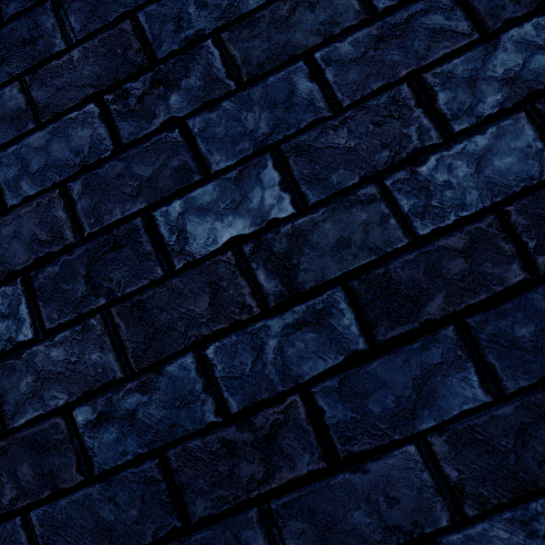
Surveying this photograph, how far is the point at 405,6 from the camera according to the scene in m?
0.90

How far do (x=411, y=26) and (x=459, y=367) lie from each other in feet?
2.73

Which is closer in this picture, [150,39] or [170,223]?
[170,223]

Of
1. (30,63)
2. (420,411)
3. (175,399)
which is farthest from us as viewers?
(30,63)

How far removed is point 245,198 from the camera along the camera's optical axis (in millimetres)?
889

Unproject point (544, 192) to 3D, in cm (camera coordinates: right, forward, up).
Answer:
(60, 82, 18)

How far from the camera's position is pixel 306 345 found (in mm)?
833

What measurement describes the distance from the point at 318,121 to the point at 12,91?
0.90 m

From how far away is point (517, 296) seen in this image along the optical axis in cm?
80

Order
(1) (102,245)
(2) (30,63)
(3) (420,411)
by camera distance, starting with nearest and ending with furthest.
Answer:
(3) (420,411), (1) (102,245), (2) (30,63)

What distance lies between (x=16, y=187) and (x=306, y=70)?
0.86 meters

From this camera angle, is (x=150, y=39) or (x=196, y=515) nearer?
(x=196, y=515)

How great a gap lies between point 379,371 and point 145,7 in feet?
3.81

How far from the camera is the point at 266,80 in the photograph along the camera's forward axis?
36.2 inches

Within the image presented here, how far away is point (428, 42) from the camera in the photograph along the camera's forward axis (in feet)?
2.91

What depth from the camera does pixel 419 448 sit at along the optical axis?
0.79 meters

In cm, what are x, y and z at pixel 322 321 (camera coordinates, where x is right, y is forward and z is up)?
(12, 84, -11)

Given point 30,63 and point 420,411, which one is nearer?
point 420,411

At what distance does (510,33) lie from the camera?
2.85 feet

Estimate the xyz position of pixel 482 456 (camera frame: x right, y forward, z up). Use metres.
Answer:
(0.44, 0.77, -0.39)

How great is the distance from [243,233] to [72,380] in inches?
22.5

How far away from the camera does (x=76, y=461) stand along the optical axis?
86 centimetres

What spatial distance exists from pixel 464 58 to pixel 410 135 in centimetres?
23
